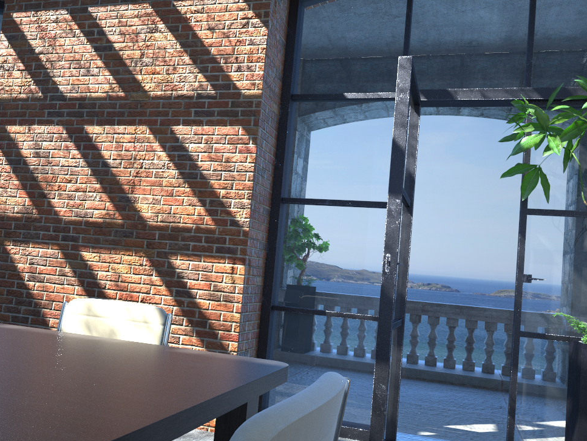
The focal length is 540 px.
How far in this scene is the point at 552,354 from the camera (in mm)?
3519

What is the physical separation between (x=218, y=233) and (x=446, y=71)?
2.04 metres

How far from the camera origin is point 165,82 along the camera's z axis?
13.5 feet

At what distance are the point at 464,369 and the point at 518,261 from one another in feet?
11.9

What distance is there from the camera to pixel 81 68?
4.35 metres

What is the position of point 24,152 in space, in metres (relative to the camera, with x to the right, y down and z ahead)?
(-2.18, -0.55, 4.41)

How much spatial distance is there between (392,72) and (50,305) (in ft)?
10.4

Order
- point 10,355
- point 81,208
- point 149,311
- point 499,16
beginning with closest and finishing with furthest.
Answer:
1. point 10,355
2. point 149,311
3. point 499,16
4. point 81,208

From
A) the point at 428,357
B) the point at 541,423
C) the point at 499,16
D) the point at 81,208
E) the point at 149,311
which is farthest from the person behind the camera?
the point at 428,357

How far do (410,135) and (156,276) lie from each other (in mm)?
2071

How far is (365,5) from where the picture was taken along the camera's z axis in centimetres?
423

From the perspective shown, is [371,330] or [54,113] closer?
[371,330]

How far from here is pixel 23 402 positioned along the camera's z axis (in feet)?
3.35

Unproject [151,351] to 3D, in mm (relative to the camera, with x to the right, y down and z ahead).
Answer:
(-471, 434, 1775)

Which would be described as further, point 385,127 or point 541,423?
point 385,127

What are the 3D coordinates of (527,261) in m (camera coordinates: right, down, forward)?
(1.59, 0.28, 3.64)

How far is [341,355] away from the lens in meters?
3.92

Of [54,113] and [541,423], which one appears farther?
[54,113]

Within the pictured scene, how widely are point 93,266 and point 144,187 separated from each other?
0.73 m

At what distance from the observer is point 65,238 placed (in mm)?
4192

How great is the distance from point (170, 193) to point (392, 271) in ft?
5.86

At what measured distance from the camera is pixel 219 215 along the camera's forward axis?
151 inches

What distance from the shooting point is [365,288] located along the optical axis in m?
3.94
